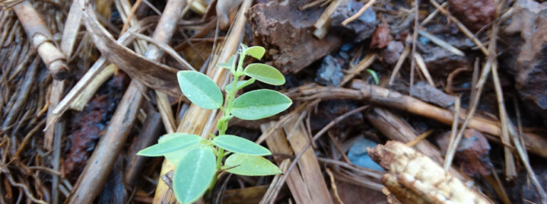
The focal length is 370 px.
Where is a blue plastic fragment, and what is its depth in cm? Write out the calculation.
Location: (362, 155)
Edges: (355, 143), (376, 170)
Size in the image = sqrt((376 - 355)^2 + (170 - 143)^2) = 34 px
Actual size: about 1.6 cm
Distance = focal length * actual size / size in the image = 370 * 1.6 / 34 = 17.4 cm
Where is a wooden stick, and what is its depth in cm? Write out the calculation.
Location: (404, 134)
Edges: (368, 111), (464, 177)
Size in the image = sqrt((464 - 368)^2 + (177 - 111)^2) = 116 px
Actual size: about 5.4 cm
Distance = focal length * actual size / size in the image = 370 * 5.4 / 116 = 17.2 cm
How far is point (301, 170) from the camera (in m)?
0.16
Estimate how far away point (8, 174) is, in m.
0.16
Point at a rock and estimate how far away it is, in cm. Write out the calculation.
Location: (469, 152)
Edges: (444, 133), (491, 168)
Size in the image = sqrt((491 - 444)^2 + (168 - 133)^2) = 59 px
Actual size: about 2.5 cm
Distance = focal length * actual size / size in the image = 370 * 2.5 / 59 = 15.7 cm
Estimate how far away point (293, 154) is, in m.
0.16
